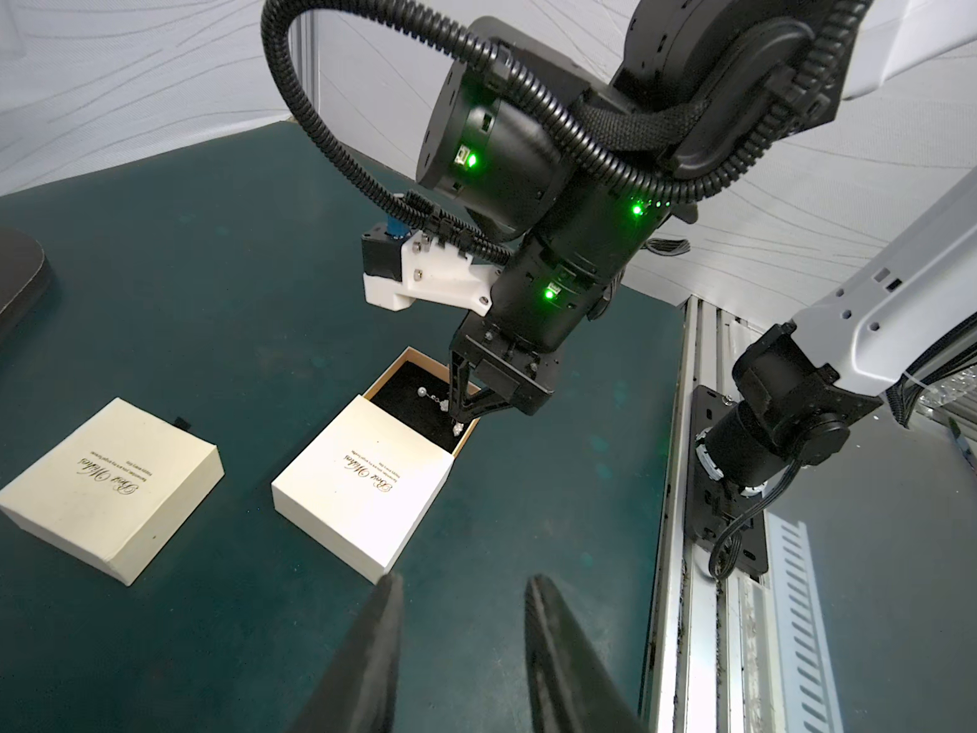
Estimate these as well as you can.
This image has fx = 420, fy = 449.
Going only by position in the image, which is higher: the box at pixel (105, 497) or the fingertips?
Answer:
the box at pixel (105, 497)
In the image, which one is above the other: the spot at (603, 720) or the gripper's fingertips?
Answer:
the gripper's fingertips
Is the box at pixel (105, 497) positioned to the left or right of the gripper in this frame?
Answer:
left
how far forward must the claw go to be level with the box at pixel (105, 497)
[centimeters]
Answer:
about 12.0 centimeters
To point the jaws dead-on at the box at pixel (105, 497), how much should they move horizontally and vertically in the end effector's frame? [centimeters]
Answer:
left by 20.9 centimeters and down by 8.6 centimeters
